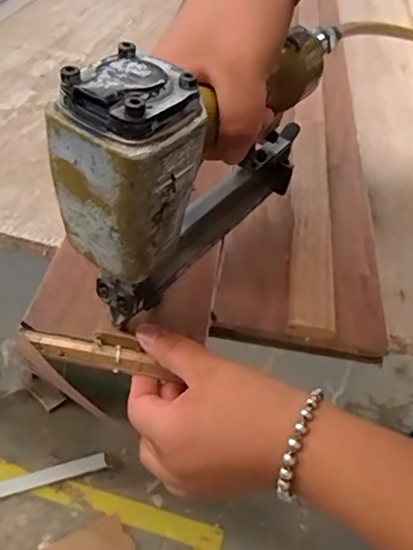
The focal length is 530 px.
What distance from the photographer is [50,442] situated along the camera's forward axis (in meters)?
1.15

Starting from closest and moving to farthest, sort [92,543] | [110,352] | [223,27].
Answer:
[223,27] < [110,352] < [92,543]

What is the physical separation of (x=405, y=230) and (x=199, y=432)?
1.028 feet

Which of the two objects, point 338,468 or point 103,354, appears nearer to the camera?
point 338,468

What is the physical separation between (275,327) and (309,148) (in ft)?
0.72

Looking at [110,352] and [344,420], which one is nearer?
[344,420]

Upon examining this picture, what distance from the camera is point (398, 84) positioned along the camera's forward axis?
77.1 cm

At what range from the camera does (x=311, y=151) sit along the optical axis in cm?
51.7

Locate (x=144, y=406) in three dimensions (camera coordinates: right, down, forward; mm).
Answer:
(-38, 80, 327)

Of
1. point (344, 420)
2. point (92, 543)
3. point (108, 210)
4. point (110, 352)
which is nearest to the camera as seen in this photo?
point (108, 210)

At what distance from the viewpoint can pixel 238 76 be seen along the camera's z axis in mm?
265

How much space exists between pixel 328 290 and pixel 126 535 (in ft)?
2.82

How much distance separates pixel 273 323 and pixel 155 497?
2.837 ft

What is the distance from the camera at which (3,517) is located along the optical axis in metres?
1.04

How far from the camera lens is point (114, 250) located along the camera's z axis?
0.26m

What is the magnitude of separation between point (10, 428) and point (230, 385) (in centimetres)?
99.2

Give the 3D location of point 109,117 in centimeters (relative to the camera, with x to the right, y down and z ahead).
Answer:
(-3.9, -6.4, 21.2)

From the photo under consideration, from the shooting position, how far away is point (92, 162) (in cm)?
22.2

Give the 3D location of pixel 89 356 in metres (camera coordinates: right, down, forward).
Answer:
(-0.079, 0.055, 0.355)

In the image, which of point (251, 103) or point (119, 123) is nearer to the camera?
point (119, 123)

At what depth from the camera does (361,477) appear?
272 mm

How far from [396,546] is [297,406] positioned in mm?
77

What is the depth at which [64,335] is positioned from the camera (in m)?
0.35
